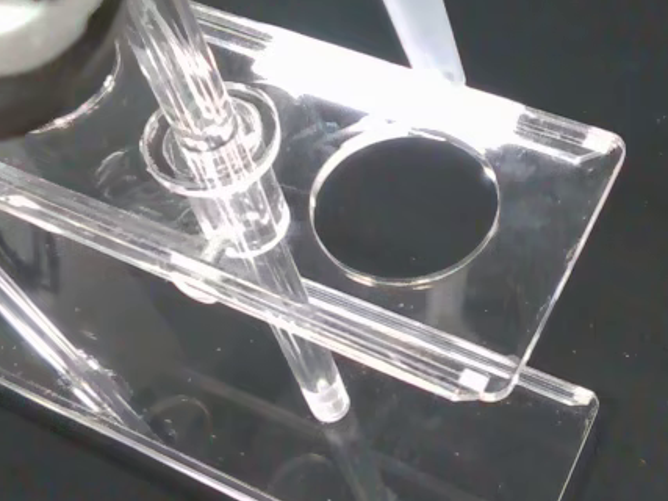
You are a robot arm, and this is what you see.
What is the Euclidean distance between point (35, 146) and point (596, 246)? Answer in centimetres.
25.1 centimetres
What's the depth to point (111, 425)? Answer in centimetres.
40.8 centimetres
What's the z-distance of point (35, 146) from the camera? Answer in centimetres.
25.7 centimetres
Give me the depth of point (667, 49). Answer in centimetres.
47.0 centimetres
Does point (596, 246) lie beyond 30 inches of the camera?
no
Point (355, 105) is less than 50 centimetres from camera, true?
yes
